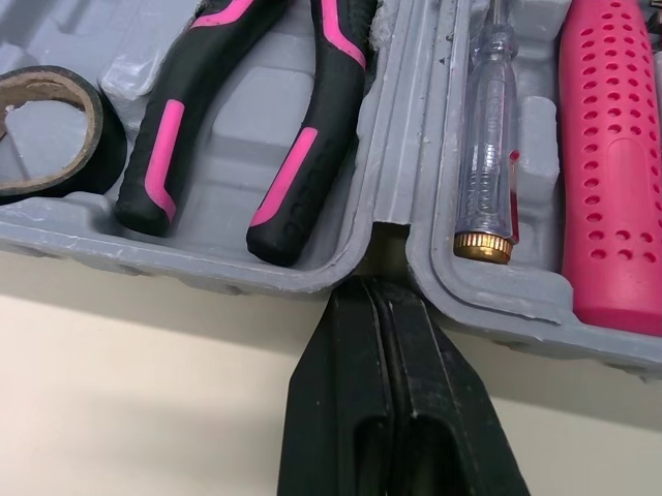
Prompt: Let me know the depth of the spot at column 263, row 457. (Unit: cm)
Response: Approximately 8.8 cm

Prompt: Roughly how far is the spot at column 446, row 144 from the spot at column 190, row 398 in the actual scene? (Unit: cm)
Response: Approximately 8.1 cm

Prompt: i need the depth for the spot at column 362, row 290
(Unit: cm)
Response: Approximately 8.5 cm

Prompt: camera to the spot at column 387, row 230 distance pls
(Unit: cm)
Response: Approximately 8.6 cm

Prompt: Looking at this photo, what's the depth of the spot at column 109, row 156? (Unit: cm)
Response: Approximately 10.0 cm

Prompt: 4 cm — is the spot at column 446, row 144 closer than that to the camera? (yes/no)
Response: No

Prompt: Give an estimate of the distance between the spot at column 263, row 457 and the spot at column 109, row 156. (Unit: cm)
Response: Approximately 8.1 cm

